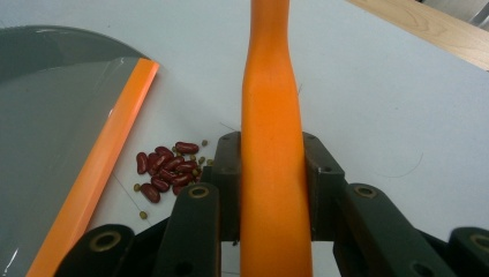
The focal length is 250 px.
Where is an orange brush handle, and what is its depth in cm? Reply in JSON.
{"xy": [276, 233], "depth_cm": 7.4}
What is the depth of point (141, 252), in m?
0.06
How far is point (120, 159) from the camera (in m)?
0.18
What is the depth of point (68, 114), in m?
0.20
